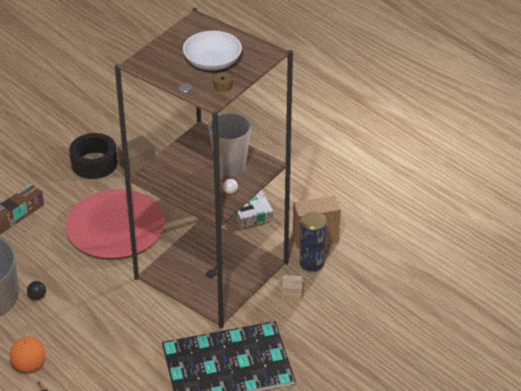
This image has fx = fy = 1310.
Tell me the distance between the camera and the cup @ column 232, row 142. Give it in m.
about 2.50 meters
I want to know how far the block @ column 291, row 288 is from the camera. Give it in m.
about 2.68 meters
How far off is the bowl @ column 212, row 50 from whoever took this picture? Give it in m.
about 2.41 meters
How long would a straight line from the surface at column 251, row 90 to the ball @ column 36, row 290 be? Give it in m.
about 0.83 meters
How far does the surface at column 126, row 154 lie from the point of view of this shot? Give it in m.
about 2.52 meters
Depth estimate for the ball @ column 36, row 290, please. Give it in m.
about 2.68 meters
